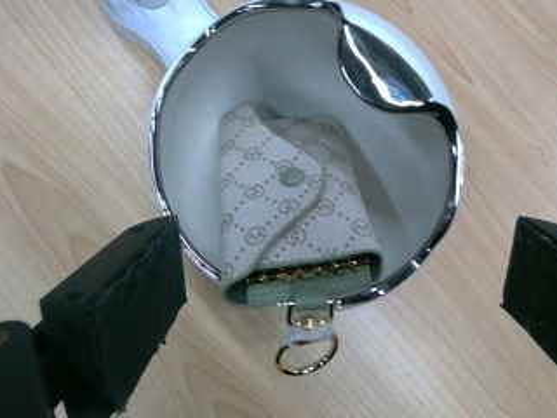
> Which one is less deep in the scene, the spot at (159, 134) or the spot at (58, 244)?
It's the spot at (159, 134).
> Check whether the distance from the camera to the spot at (411, 321) exceeds 100 mm. Reply YES or NO.
YES.
> Which of the two, the spot at (16, 74) or the spot at (436, 171), is further from the camera?
The farther one is the spot at (16, 74).
> Check whether the distance from the camera to the spot at (16, 140) is below 120 mm. Reply YES or NO.
NO.
> Find the real distance, not the image one, between the spot at (70, 267) and the spot at (159, 134).
About 113 mm apart.
> Tell me the distance from the viewpoint to the spot at (70, 267).
Estimated at 220 mm.
